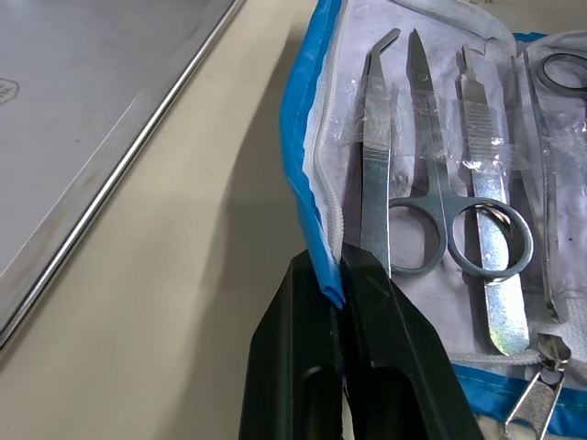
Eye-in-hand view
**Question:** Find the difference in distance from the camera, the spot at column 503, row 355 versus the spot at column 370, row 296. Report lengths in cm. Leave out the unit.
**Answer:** 2.6

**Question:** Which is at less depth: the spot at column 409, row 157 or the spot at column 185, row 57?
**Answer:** spot at column 409, row 157

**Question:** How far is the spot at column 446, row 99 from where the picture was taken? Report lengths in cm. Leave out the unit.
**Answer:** 13.9

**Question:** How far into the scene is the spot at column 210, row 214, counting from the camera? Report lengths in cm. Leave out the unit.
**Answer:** 12.3

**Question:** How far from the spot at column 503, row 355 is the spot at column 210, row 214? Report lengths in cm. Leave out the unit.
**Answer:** 9.5

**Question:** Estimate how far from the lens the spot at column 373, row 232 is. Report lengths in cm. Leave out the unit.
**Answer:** 10.7

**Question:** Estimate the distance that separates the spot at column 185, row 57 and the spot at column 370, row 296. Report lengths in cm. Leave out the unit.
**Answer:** 15.2

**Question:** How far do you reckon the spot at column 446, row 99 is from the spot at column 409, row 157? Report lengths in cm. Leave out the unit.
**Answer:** 3.7

